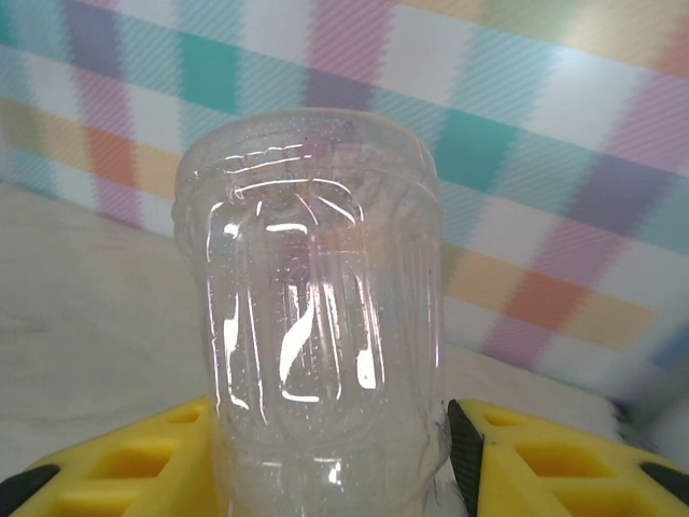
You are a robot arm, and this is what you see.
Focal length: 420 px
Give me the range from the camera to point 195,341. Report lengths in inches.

The camera is 23.0 in from point 195,341.

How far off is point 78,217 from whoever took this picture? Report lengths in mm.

It's roughly 736 mm from the lens.

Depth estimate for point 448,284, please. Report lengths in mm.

Around 628 mm.

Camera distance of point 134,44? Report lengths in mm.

Estimated at 556 mm.

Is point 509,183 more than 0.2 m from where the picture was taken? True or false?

True

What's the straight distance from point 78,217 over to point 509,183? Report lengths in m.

Straight line: 0.703 m.

